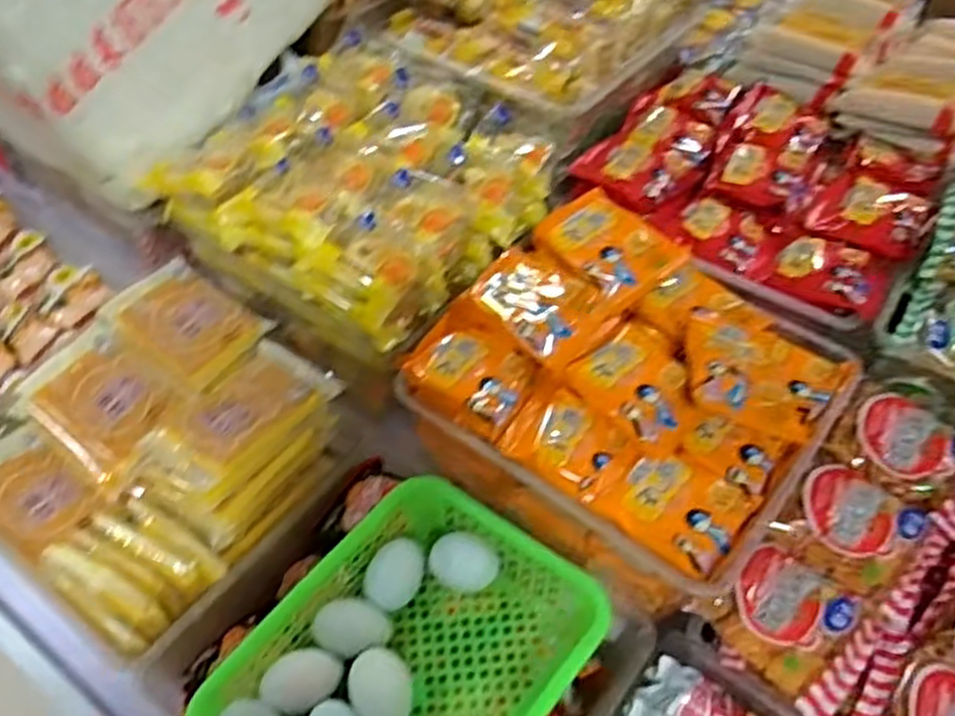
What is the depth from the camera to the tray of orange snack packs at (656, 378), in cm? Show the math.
Edges: (451, 302), (777, 516)
True size across the line of sight ≈ 33.7 cm
Size in the image = √((777 - 451)² + (516 - 302)²) = 390 px
Focal length ≈ 780 px
Distance = focal length · true size / size in the image = 780 · 33.7 / 390 = 67.4 cm
